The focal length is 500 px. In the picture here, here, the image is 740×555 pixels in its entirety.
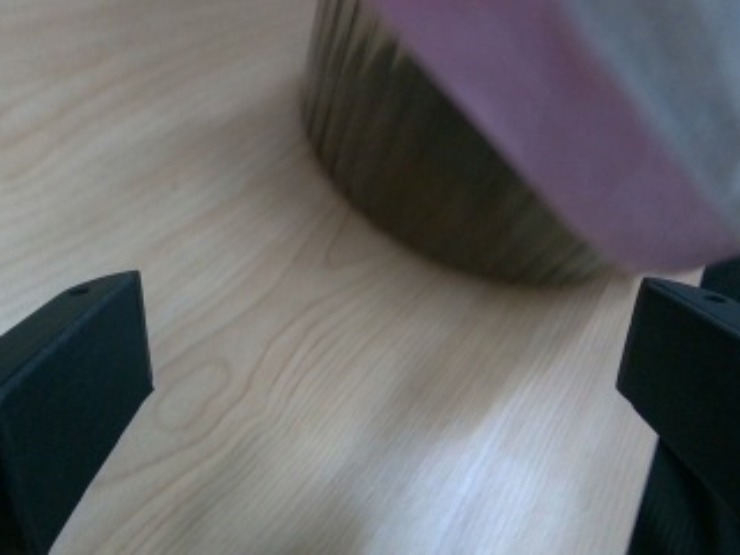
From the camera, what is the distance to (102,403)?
0.070m

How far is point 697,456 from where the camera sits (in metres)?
0.079

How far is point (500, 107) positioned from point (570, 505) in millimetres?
119

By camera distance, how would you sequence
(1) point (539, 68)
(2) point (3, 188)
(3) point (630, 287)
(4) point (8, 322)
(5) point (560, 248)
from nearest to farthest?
(1) point (539, 68) < (4) point (8, 322) < (2) point (3, 188) < (5) point (560, 248) < (3) point (630, 287)

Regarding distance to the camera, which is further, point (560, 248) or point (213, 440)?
point (560, 248)

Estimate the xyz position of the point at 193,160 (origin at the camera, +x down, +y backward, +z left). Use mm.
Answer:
(-44, -186, 67)

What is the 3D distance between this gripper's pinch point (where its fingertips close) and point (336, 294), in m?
0.060

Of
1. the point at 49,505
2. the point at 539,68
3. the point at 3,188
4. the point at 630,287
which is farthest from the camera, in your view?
the point at 630,287

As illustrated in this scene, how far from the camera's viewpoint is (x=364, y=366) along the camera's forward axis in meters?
0.159

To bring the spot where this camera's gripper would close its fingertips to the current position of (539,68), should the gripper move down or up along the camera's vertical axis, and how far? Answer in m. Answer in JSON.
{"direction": "up", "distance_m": 0.052}

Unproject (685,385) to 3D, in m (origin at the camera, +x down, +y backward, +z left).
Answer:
(0.017, -0.081, -0.049)

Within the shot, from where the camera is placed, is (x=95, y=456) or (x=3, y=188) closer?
(x=95, y=456)

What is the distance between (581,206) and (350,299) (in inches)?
3.09

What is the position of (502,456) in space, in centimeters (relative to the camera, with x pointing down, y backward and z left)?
(5.5, -15.7, -4.1)

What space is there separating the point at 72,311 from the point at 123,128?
0.142 m

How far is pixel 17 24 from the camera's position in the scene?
0.200 m

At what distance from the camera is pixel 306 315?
0.163 meters

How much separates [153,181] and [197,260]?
38 mm

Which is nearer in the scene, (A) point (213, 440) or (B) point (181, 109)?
(A) point (213, 440)

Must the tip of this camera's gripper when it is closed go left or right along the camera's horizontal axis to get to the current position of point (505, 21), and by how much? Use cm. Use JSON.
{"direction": "right", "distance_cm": 2.5}

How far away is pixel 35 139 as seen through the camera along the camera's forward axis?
0.550ft

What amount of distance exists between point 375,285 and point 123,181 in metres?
0.096

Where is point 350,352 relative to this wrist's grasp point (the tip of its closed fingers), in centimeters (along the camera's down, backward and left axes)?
(1.6, -4.7, 0.9)

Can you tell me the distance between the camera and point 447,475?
14.7 centimetres

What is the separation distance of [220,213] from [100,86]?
0.079m

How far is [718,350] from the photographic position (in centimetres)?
7.5

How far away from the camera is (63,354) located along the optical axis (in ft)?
0.198
